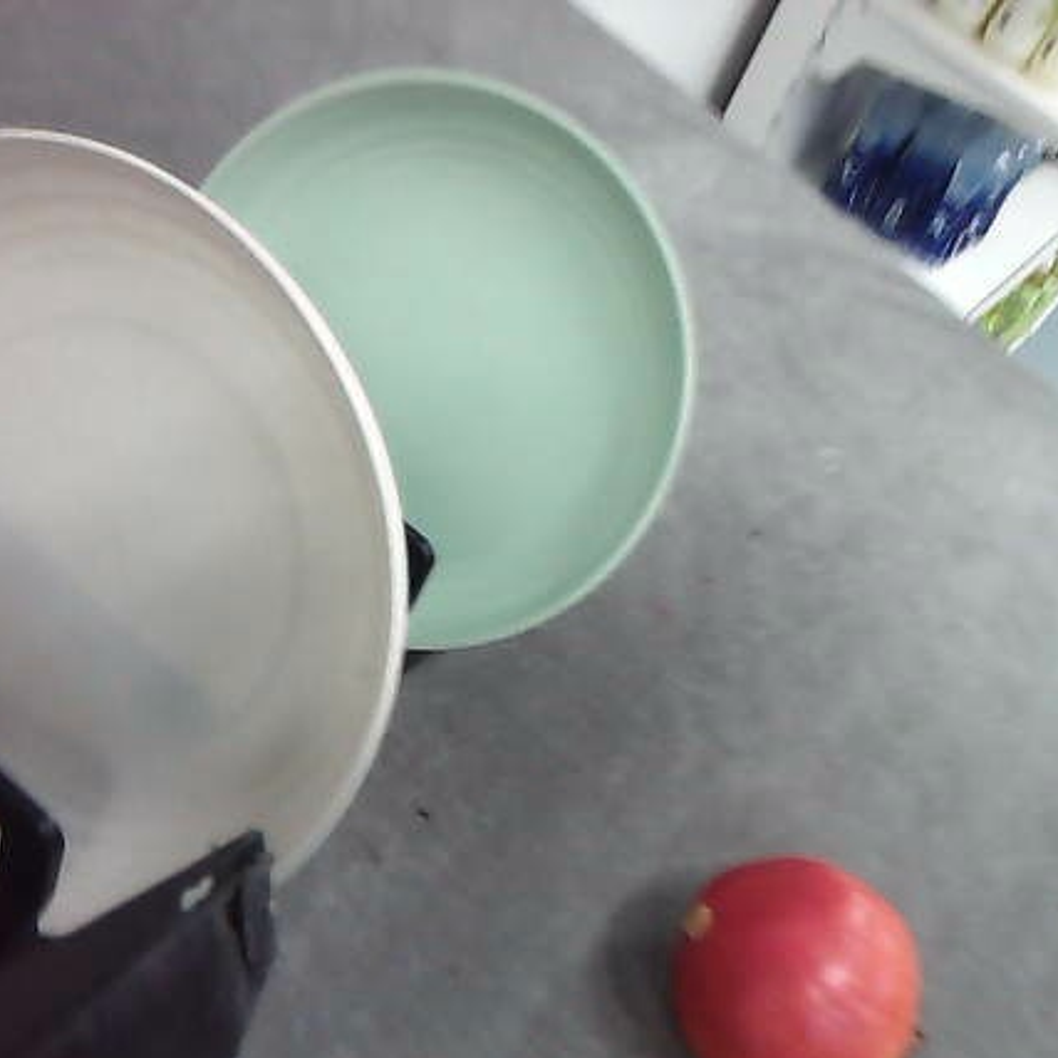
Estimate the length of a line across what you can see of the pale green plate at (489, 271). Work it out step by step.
True size ≈ 20.9 cm
Edges: (372, 74), (601, 579)
Size in pixels = √((601 - 372)² + (579 - 74)²) = 554 px
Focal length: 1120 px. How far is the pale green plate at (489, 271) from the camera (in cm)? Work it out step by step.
Depth = focal length × true size / size in pixels = 1120 × 20.9 / 554 = 42.3 cm
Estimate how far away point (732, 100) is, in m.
1.706
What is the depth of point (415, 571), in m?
0.389
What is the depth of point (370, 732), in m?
0.281
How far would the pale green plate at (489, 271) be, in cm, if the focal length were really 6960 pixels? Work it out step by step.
Depth = focal length × true size / size in pixels = 6960 × 20.9 / 554 = 262.6 cm
